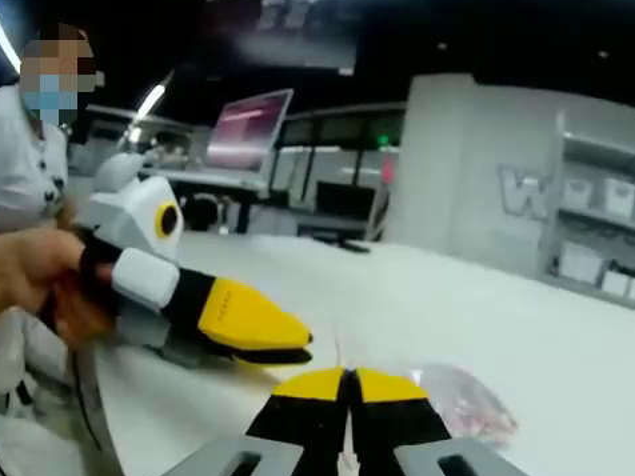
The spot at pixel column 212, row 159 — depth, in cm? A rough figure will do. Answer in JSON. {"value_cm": 81}
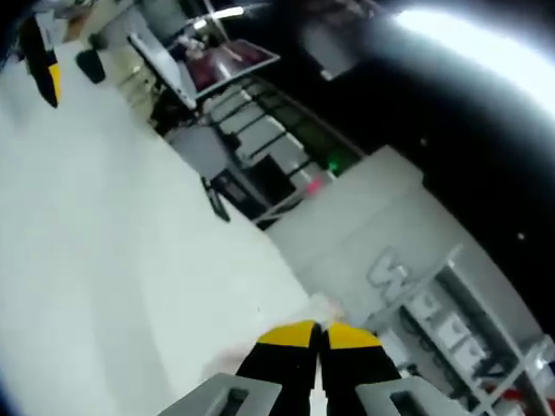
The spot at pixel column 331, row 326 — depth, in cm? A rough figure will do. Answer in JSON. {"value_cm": 10}
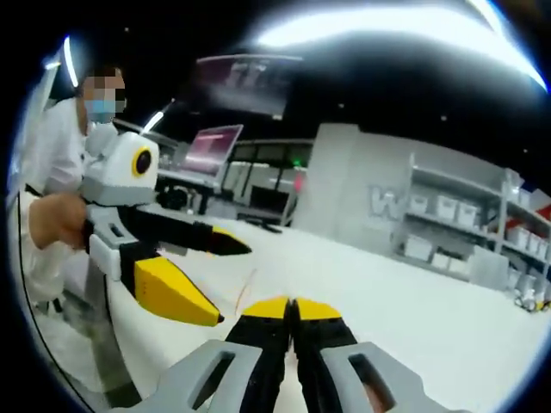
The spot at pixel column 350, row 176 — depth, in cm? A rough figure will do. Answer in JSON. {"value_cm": 292}
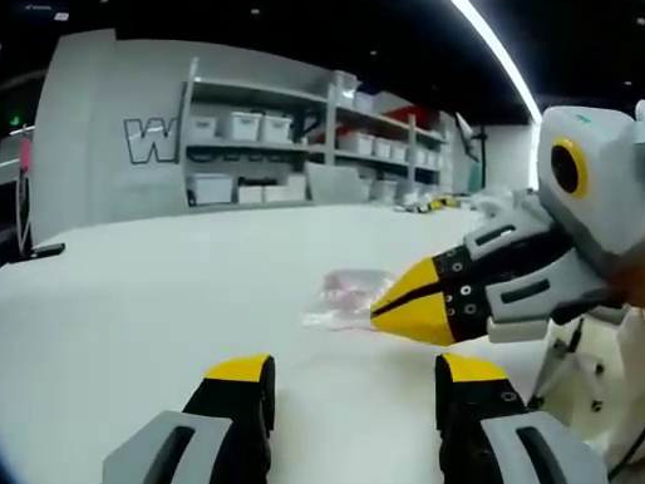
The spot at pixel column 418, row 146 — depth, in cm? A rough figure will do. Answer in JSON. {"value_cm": 400}
